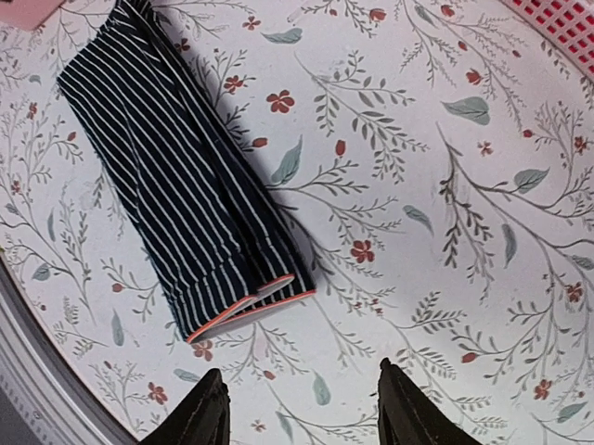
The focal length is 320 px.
<question>Left or right of the gripper: the underwear?</question>
<answer>left</answer>
<question>How far ahead of your fingertips is the underwear, counting only the way the gripper faces (millimeters)? No need to be exact. Spell it out.</question>
<answer>one hundred seven millimetres</answer>
